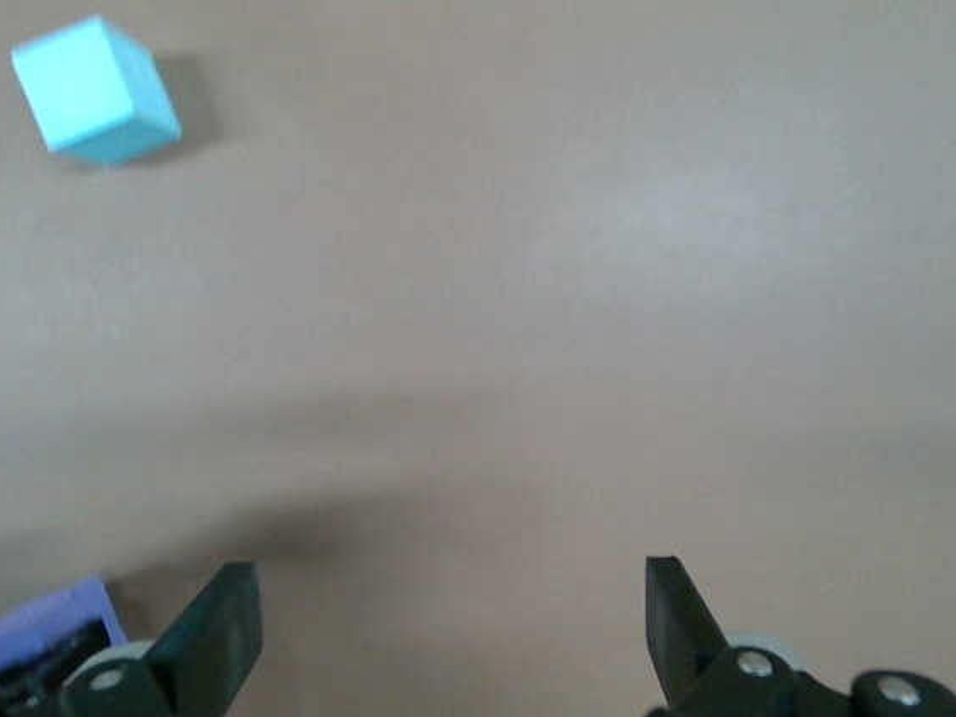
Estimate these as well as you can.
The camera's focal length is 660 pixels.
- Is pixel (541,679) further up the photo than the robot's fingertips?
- No
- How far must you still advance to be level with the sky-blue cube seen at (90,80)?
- 251 millimetres
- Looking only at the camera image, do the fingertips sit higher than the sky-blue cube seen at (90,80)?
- No
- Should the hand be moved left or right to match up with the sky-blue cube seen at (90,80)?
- Left
